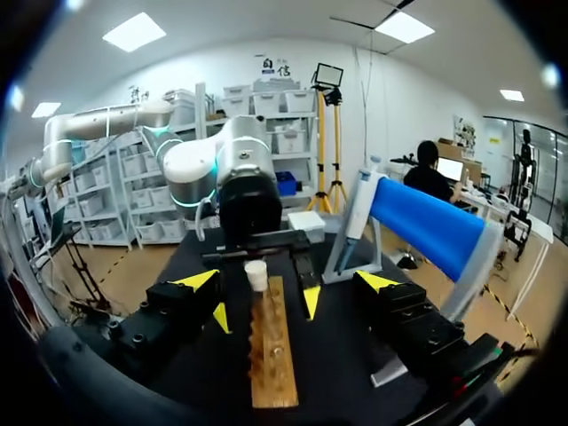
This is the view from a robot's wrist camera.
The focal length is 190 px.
The nearer to the camera, of the spot at (337, 138) and the spot at (340, 267), is the spot at (340, 267).
The Euclidean distance from the spot at (419, 186) to the spot at (340, 267) measures 4.3 ft.
Between the spot at (419, 186) and the spot at (346, 330), the lens is nearest to the spot at (346, 330).
The spot at (358, 243) appears at a camera distance of 1.9 ft.
